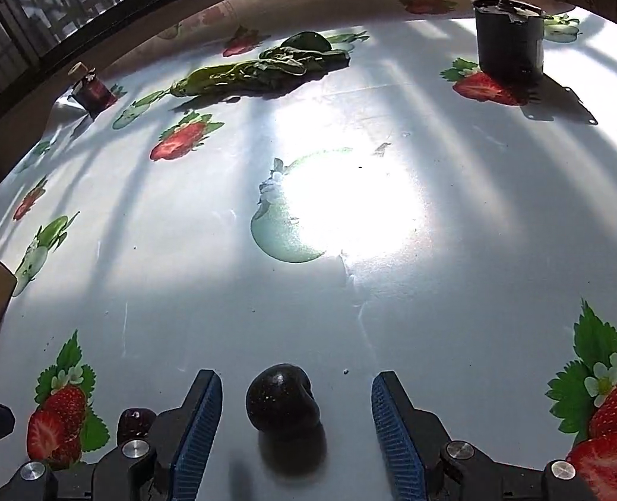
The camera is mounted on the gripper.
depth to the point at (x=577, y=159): 16.5 cm
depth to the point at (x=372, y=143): 21.6 cm
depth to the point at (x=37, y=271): 25.0 cm
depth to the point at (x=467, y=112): 21.6 cm
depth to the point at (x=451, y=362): 12.0 cm
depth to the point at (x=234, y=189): 22.5 cm
